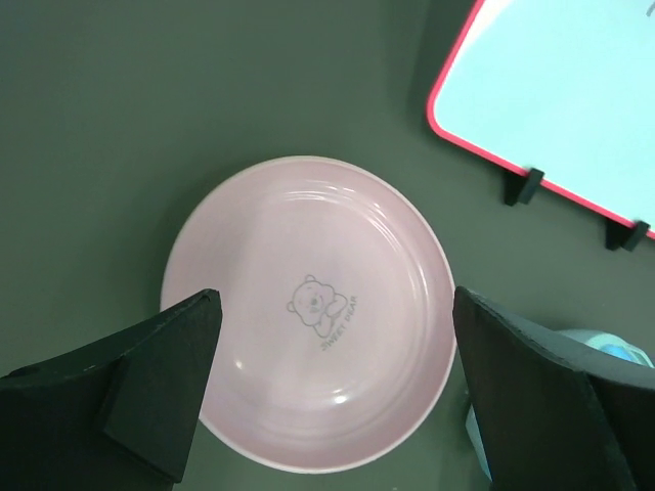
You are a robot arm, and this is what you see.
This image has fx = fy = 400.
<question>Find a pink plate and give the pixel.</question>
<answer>x=308, y=318</answer>
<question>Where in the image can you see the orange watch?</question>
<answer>No orange watch visible.</answer>
